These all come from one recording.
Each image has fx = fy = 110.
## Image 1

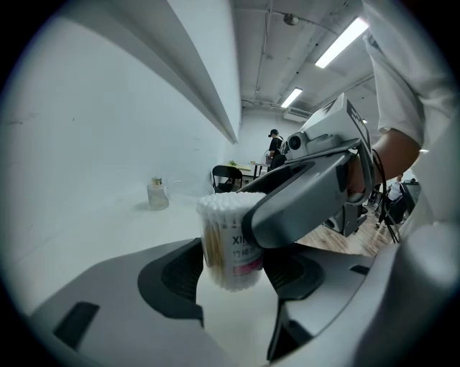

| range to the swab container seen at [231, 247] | 6 centimeters |
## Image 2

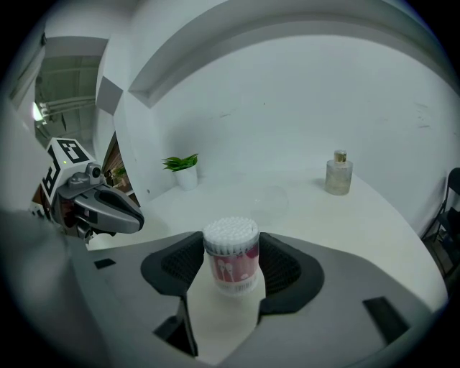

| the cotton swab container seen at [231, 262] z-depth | 8 centimeters |
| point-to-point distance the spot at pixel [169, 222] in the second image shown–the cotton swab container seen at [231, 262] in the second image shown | 27 centimeters |
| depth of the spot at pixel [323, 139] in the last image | 32 centimeters |
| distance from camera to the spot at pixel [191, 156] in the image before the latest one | 90 centimeters |
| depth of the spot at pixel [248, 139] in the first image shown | 423 centimeters |
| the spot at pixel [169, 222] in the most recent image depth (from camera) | 28 centimeters |
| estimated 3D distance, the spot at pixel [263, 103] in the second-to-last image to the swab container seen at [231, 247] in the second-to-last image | 473 centimeters |
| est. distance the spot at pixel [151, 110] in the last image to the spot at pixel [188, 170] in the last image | 67 centimeters |
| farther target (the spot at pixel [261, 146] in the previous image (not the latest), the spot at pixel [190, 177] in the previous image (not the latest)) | the spot at pixel [261, 146] in the previous image (not the latest) |
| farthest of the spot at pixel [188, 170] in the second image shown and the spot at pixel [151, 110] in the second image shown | the spot at pixel [151, 110] in the second image shown |
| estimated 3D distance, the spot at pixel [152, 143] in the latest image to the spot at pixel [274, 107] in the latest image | 81 centimeters |
